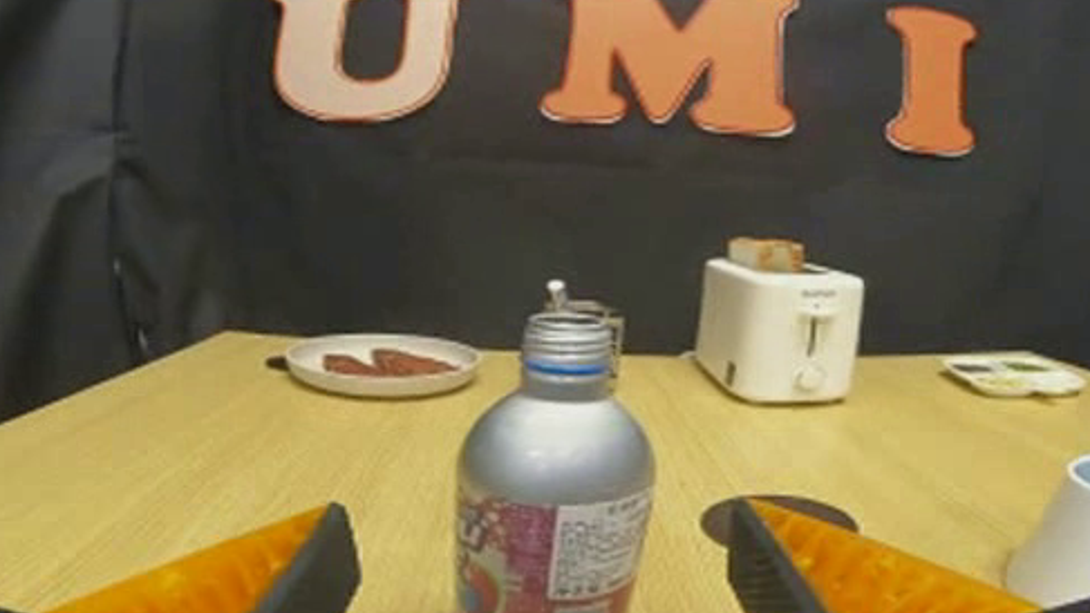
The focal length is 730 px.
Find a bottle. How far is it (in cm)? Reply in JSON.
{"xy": [553, 508], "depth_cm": 21.8}
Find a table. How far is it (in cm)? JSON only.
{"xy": [148, 470], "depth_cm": 45.8}
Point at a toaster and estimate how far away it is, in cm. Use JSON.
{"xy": [780, 327], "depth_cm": 63.2}
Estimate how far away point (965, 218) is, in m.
0.82
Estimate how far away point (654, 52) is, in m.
0.85
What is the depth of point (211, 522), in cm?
38.4
